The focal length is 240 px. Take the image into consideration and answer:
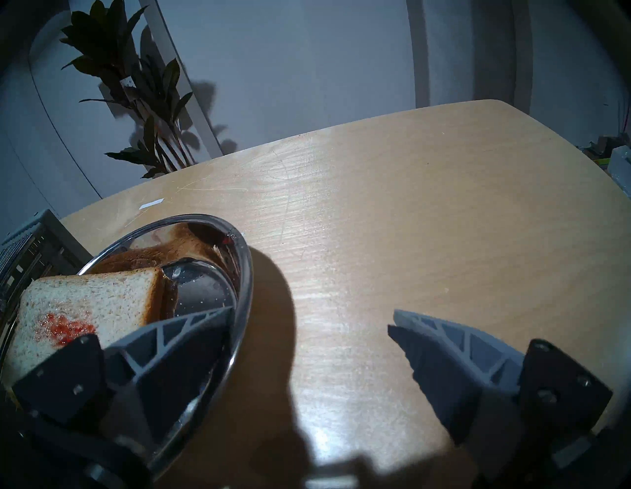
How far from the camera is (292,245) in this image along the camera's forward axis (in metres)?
0.185

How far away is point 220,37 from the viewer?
1.183m

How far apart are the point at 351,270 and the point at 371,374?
0.210 ft

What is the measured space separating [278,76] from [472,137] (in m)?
1.481

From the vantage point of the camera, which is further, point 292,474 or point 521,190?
point 521,190

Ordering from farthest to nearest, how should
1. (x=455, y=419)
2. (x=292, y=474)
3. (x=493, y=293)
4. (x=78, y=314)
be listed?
(x=78, y=314), (x=493, y=293), (x=292, y=474), (x=455, y=419)

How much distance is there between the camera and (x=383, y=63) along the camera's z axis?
1144 millimetres

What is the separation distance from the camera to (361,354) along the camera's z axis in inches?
4.56

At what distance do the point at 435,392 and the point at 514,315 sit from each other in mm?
69

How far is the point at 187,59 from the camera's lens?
1.249 meters

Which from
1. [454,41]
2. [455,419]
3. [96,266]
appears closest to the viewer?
[455,419]

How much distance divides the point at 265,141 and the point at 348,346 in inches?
68.23

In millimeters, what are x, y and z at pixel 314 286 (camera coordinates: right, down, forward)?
(2, 26, 153)

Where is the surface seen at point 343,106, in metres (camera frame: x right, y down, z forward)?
(0.179, -0.791, 1.310)

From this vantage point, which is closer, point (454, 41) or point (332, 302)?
point (332, 302)

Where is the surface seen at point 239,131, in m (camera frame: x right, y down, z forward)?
(-0.498, -0.779, 1.585)

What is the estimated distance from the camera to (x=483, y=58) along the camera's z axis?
119.7cm

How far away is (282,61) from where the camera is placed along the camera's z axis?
1286 millimetres

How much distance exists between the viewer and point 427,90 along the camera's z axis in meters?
1.380

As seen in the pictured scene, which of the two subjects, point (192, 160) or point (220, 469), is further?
point (192, 160)

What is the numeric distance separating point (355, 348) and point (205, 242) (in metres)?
0.127

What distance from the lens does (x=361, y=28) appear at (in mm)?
1031

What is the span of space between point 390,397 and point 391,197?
0.481ft
